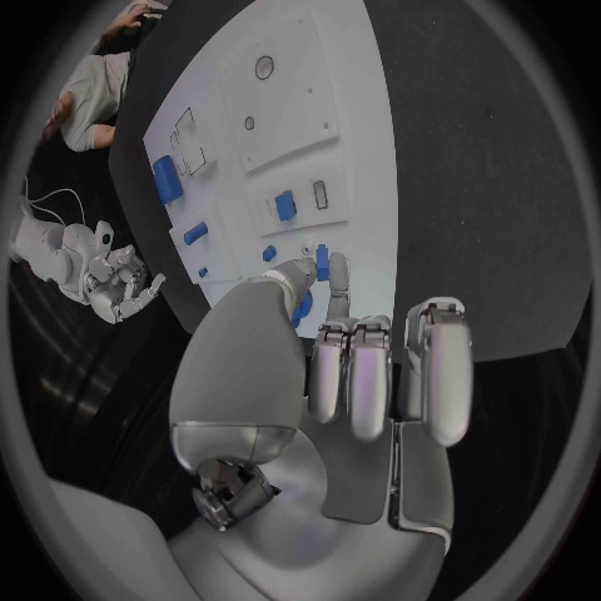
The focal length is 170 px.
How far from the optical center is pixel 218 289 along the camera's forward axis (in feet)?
1.086

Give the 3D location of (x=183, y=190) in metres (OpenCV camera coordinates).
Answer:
(-0.202, -0.150, 0.222)

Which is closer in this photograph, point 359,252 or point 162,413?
point 359,252

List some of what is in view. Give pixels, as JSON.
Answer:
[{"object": "small blue peg", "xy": [321, 262]}]

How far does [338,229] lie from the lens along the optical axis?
0.184 metres

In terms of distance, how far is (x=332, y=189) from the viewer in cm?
15.6

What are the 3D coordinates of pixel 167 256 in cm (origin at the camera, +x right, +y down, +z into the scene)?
(-34.6, -9.3, 34.7)

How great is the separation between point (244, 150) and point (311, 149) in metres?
0.076

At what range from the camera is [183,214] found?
0.823 ft

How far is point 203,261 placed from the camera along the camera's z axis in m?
0.276

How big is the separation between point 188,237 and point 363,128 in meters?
0.240

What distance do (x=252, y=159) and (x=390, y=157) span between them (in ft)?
0.473

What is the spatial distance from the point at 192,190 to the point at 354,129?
9.69 inches

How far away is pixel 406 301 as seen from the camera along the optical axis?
204 millimetres

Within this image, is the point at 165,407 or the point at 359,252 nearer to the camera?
the point at 359,252

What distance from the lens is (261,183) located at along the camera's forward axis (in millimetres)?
177

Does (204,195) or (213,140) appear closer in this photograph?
(213,140)

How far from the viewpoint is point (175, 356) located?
1.112 meters
